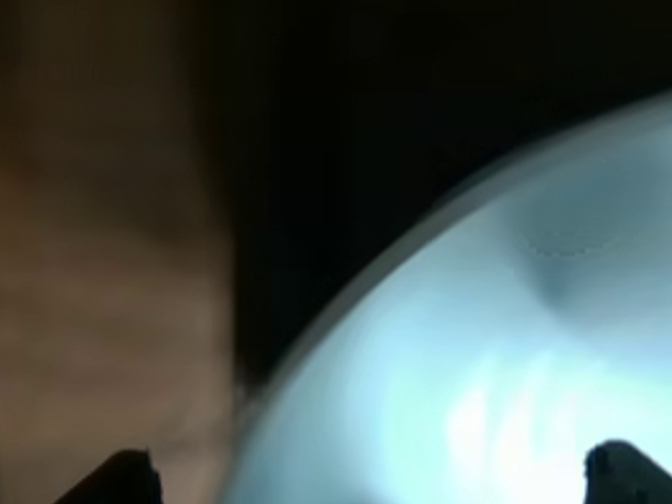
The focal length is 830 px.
How far does the spot at (x=440, y=139) lie from the point of view of this shot?

~0.112 metres

How far off is the spot at (x=576, y=244) from whoever took this picture?

~0.115 metres

Using depth, how far is the spot at (x=75, y=118) from the spot at (x=576, y=244)?

~0.071 metres

What depth would a depth sensor at the camera report for the spot at (x=617, y=170)?

~0.111 metres

how about the spot at (x=54, y=14), is it farther than 0.2 metres from the camera

no

For this image, determine the depth of the spot at (x=75, y=118).

~0.114 metres

Estimate the camera's range to the spot at (x=404, y=234).

~0.117 metres

Range to the spot at (x=42, y=185)?

~0.118 metres

